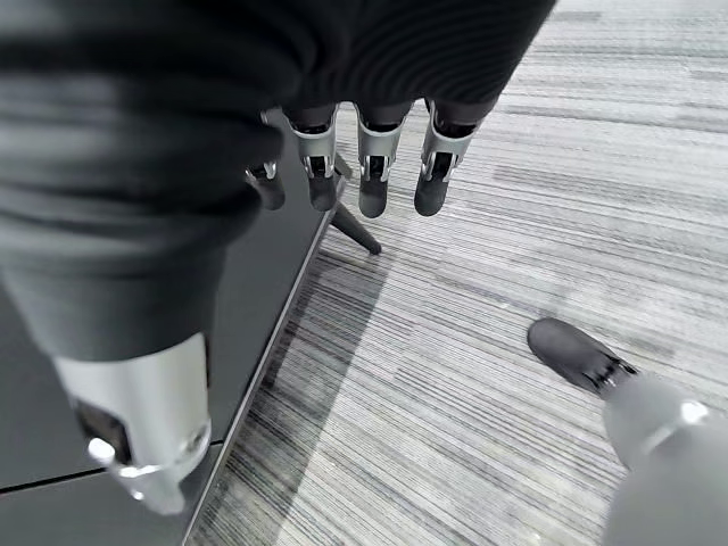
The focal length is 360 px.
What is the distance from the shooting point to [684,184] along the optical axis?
48.6 centimetres

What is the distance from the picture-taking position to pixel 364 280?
65.8 cm

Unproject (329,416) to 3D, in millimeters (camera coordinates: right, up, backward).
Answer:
(-29, -223, -625)

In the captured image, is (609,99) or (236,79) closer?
(236,79)

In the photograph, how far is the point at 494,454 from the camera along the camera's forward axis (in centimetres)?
50.7

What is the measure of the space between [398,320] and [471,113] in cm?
52.2

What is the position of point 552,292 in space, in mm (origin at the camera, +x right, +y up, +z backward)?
(300, -6, -523)

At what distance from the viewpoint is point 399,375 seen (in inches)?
23.14

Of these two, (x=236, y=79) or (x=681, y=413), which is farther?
(x=681, y=413)

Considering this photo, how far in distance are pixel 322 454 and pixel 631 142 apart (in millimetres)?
684

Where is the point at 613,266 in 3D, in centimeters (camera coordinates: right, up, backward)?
(37.2, 3.1, -50.0)

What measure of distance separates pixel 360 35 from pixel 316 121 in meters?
0.062

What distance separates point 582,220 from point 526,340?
196 mm

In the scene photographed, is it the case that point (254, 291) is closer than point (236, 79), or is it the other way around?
point (236, 79)

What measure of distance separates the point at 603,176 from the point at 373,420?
0.511 m

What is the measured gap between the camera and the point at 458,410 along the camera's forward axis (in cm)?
53.9

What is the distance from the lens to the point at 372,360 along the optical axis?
0.615 meters

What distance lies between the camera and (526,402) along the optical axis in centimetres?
50.5

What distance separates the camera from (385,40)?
6.8 cm

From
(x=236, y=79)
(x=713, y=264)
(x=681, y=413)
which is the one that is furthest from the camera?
(x=713, y=264)

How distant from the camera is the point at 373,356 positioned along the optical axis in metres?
0.615

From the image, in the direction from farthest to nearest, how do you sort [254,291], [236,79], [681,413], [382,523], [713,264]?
[382,523] → [713,264] → [254,291] → [681,413] → [236,79]

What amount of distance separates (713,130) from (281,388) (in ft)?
2.540
